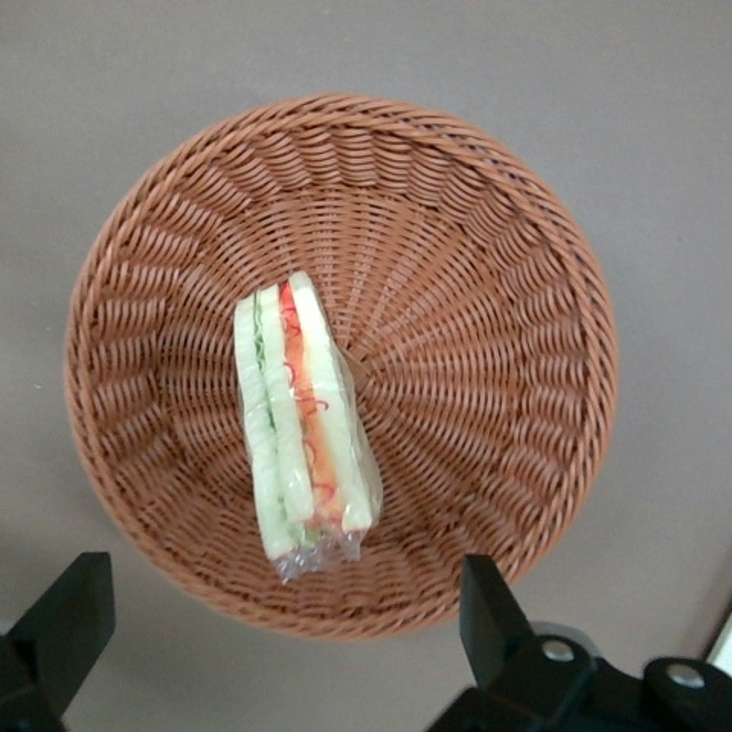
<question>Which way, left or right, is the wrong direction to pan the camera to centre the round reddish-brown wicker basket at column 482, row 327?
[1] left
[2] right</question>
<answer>[1] left</answer>
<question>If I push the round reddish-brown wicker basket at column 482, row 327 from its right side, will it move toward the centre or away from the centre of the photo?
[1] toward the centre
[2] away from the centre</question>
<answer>[1] toward the centre</answer>
